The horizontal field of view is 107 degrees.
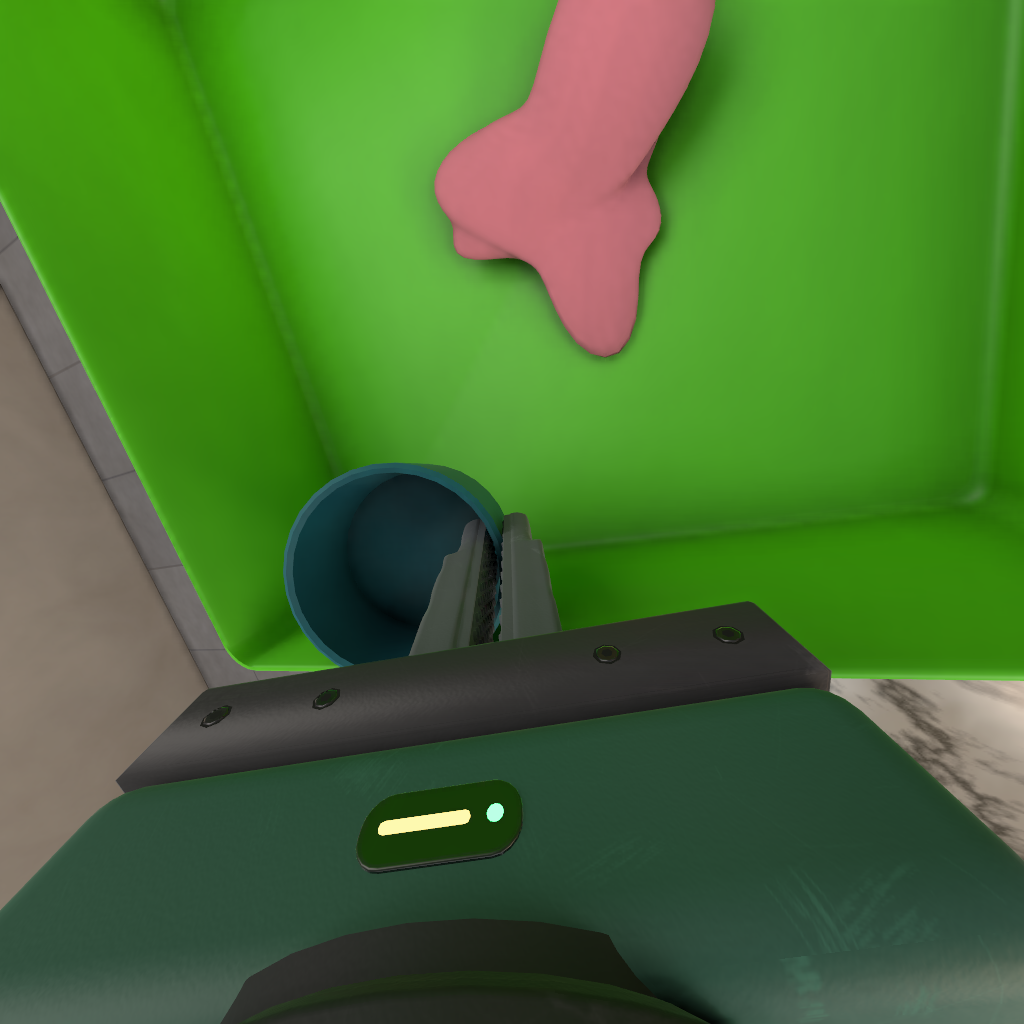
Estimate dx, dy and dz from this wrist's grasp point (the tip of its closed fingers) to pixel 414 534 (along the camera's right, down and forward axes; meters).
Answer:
(-0.048, -0.001, 0.024)

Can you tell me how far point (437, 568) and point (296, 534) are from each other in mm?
75

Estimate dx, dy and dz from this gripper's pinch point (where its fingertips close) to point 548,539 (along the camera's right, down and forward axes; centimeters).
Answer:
(3.4, 0.8, 11.2)

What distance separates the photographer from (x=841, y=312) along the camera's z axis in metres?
0.20

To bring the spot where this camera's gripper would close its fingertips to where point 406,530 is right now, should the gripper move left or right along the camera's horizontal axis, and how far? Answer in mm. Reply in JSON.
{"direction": "left", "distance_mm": 53}

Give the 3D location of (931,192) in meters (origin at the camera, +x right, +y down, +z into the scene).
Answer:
(0.199, -0.152, 0.180)

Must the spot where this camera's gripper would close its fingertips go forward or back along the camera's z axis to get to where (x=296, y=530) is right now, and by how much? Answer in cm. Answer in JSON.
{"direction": "back", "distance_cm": 2.8}

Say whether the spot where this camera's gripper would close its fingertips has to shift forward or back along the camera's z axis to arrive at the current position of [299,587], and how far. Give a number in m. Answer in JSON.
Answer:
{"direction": "back", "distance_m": 0.021}

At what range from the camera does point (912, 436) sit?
8.29 inches

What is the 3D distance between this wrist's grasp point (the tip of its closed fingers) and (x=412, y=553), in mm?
57

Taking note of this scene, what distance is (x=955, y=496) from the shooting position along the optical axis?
0.21 m

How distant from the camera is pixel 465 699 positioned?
0.06 m

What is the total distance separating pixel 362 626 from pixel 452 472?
91mm

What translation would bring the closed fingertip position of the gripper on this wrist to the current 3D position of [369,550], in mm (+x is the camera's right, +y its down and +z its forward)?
(-74, 8, 26)

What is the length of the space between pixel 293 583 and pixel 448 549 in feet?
0.25

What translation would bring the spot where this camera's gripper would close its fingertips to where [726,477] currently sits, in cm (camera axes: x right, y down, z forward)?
(14.5, -3.5, 6.0)

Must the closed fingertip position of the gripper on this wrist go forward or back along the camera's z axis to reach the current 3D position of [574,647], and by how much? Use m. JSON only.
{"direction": "back", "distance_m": 0.117}

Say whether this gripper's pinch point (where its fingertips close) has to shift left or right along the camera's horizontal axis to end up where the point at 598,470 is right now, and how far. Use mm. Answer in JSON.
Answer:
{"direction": "right", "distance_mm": 67}

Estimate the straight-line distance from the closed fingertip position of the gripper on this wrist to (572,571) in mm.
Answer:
87

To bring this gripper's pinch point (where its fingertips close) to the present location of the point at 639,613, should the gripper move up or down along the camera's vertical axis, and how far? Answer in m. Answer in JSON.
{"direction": "down", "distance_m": 0.038}
